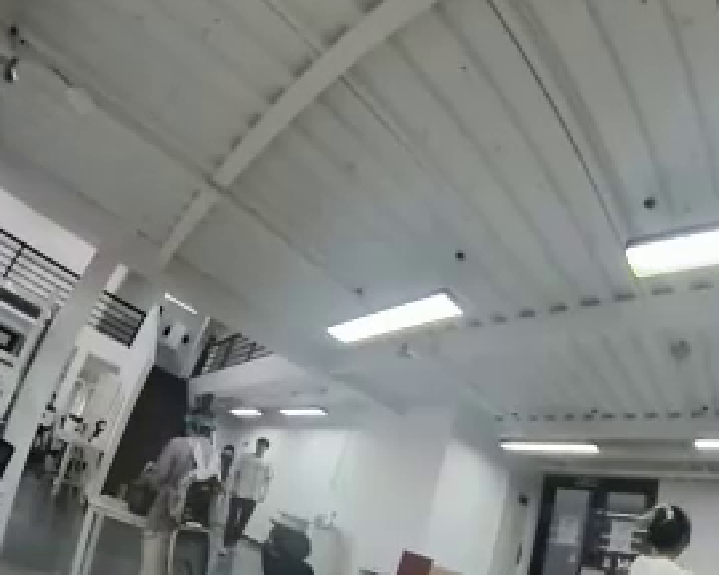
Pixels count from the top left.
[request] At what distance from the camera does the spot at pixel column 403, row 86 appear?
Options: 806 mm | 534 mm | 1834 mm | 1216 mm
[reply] 1834 mm
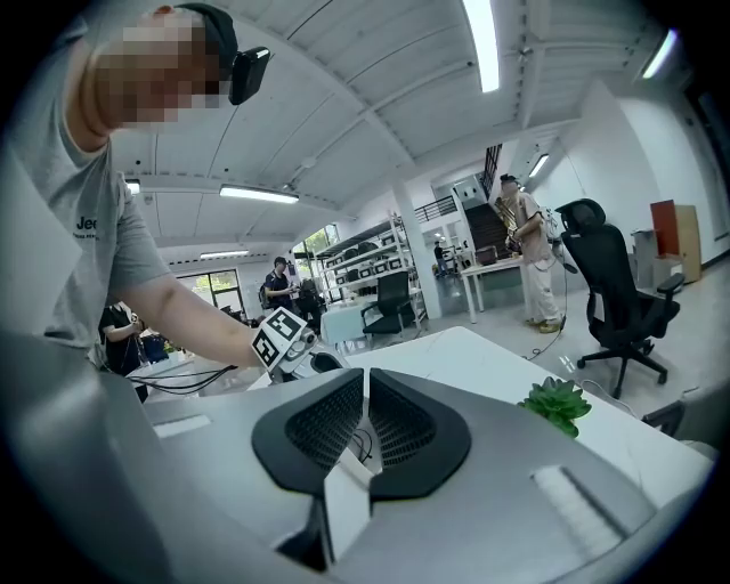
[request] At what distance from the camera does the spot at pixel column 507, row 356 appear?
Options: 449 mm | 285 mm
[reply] 285 mm
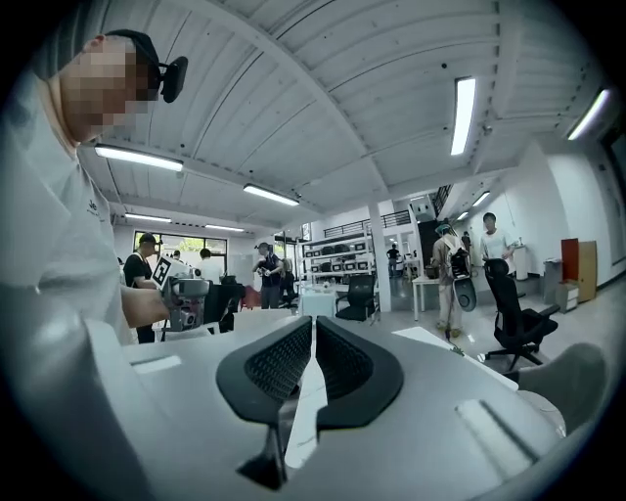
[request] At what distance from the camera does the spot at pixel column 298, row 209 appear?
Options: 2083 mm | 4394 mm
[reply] 4394 mm
